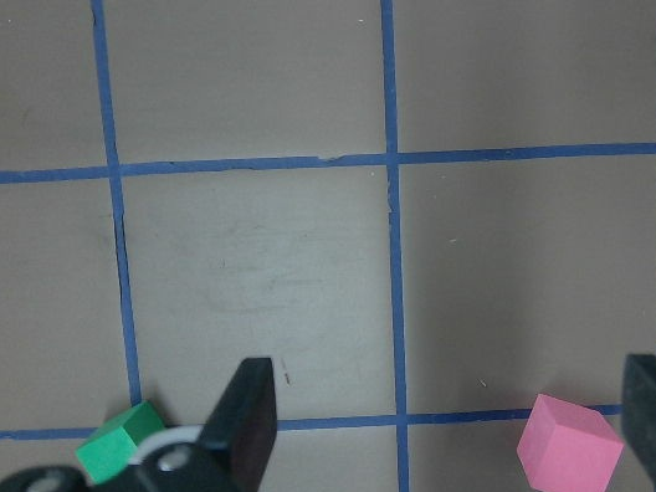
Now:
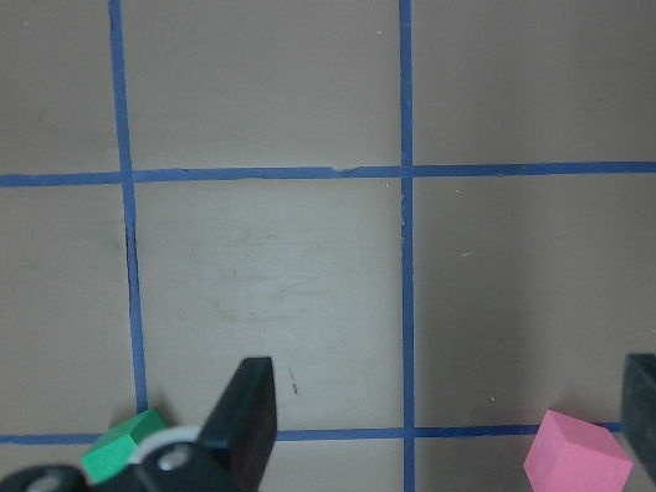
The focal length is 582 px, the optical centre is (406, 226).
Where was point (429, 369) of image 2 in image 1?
[420, 356]
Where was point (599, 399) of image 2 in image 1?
[590, 382]
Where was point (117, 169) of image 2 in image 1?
[104, 163]
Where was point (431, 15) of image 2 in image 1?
[412, 2]
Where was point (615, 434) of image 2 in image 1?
[607, 416]
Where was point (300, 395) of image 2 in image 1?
[292, 385]
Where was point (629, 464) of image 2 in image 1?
[620, 445]
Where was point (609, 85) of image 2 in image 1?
[592, 67]
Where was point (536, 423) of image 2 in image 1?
[527, 407]
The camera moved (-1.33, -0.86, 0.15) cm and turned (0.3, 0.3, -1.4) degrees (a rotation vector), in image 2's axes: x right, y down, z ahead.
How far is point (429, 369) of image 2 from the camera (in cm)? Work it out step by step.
Match in image 1: (420, 356)
Lens distortion: small
With the camera's turn undone = (420, 356) rotated by (-0.3, -0.3, 1.4) degrees = (414, 359)
Parallax in x = 414 - 429 = -15 px
Pixels from centre = 414 - 406 = 8 px
Depth = (focal length * move right - pixels from centre * move ahead) / parallax = (582 * (-1.33) - 8 * 0.15) / (-15) = (-774.06 - 1.2) / (-15) = -775.26 / (-15) = 51.7 cm
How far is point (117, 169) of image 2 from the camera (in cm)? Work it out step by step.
Match in image 1: (104, 163)
Lens distortion: small
With the camera's turn undone = (104, 163) rotated by (-0.3, -0.3, 1.4) degrees = (102, 159)
Parallax in x = 102 - 117 = -15 px
Pixels from centre = 102 - 406 = -304 px
Depth = (focal length * move right - pixels from centre * move ahead) / parallax = (582 * (-1.33) - (-304) * 0.15) / (-15) = (-774.06 - (-45.6)) / (-15) = -728.46 / (-15) = 48.6 cm
